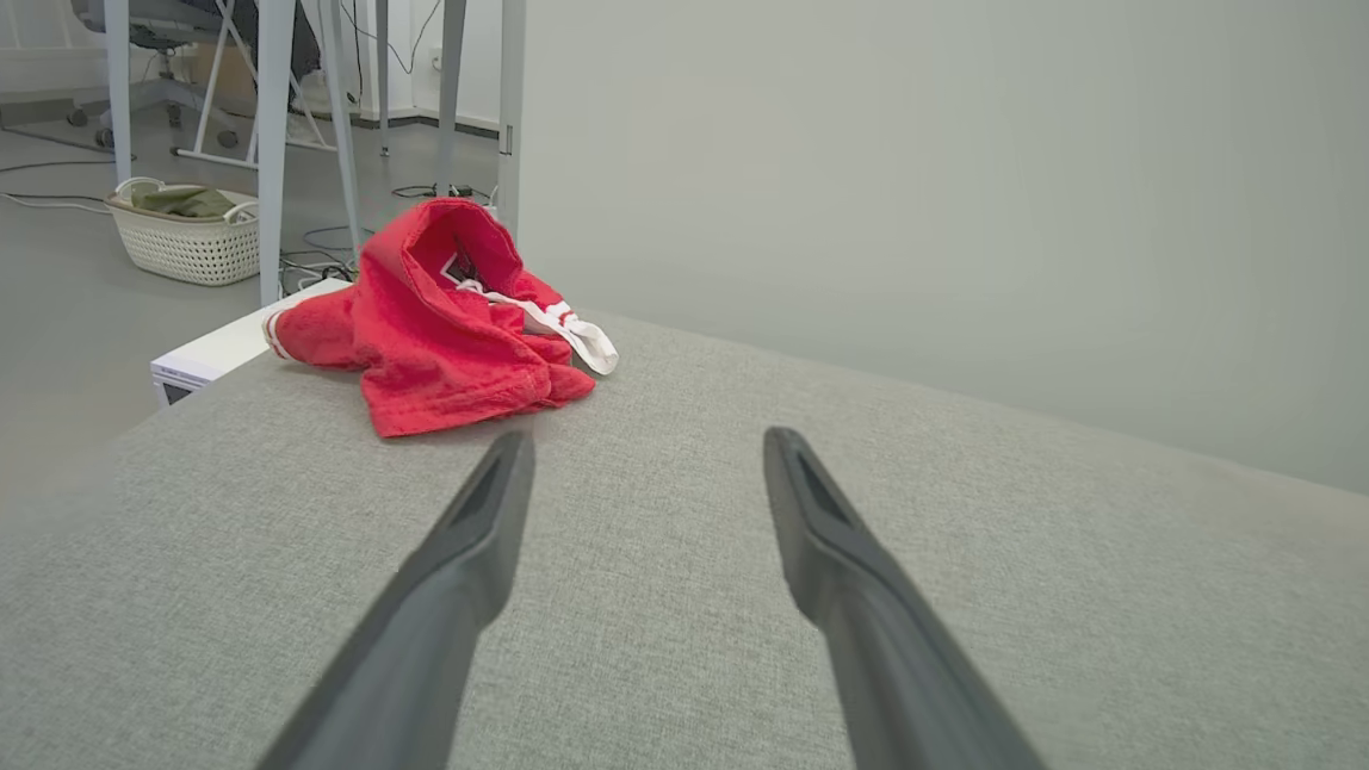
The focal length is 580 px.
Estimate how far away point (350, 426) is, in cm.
32.7
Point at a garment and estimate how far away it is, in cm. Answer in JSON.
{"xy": [460, 335], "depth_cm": 31.5}
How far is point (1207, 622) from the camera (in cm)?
27.7
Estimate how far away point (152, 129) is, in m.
2.19
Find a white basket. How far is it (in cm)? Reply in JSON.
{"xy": [200, 252], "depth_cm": 114.7}
